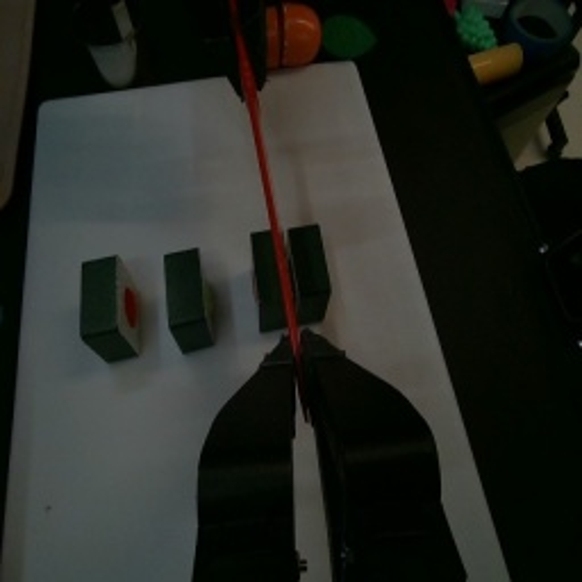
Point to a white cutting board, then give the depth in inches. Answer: x=387, y=283, 9.3 inches
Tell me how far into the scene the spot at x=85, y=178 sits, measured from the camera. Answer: Approximately 9.9 inches.
